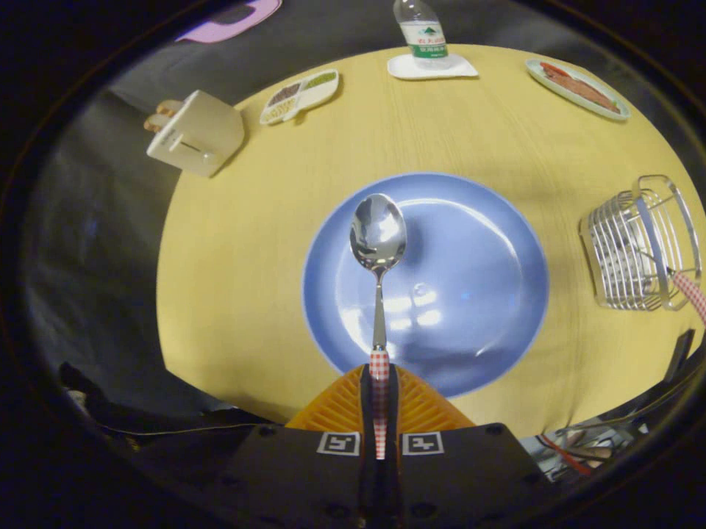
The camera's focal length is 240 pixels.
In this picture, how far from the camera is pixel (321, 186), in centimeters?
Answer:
About 27.5 cm.
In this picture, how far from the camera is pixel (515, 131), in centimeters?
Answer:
About 19.3 cm.
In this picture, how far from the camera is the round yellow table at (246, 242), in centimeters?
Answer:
About 31.2 cm.
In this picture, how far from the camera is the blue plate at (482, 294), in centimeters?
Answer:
About 18.0 cm.
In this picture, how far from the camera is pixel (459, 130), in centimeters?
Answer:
About 22.1 cm.
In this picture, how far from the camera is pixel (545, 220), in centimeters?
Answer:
About 17.0 cm.
